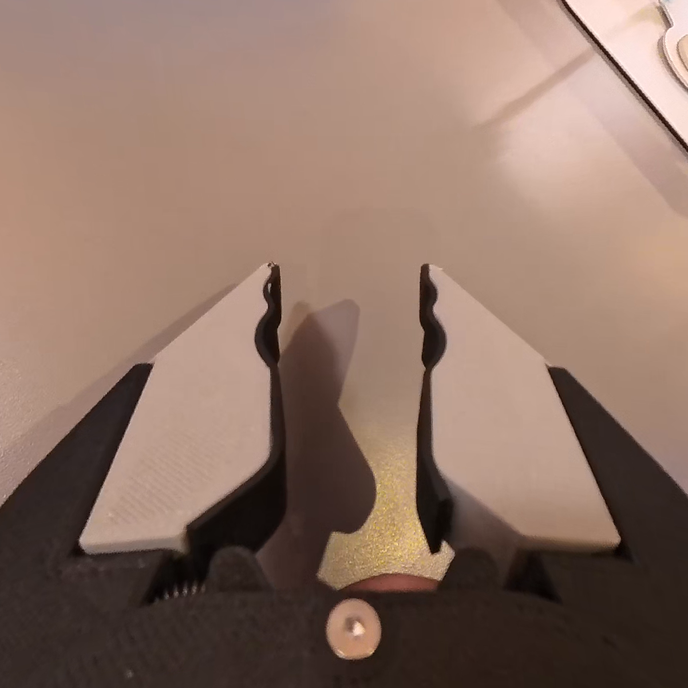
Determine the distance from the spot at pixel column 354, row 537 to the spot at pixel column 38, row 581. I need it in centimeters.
Looks like 10.7 cm.

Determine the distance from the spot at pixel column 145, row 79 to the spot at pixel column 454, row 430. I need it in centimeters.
Looks like 18.8 cm.

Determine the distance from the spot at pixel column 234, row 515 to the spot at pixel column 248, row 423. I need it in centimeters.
Looks like 1.6 cm.

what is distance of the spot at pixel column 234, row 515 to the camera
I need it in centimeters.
The spot at pixel column 234, row 515 sits about 6.9 cm away.

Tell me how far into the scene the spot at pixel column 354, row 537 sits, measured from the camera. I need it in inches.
Maybe 6.0 in.

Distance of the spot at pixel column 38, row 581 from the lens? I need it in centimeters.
The camera is 6.0 cm from the spot at pixel column 38, row 581.

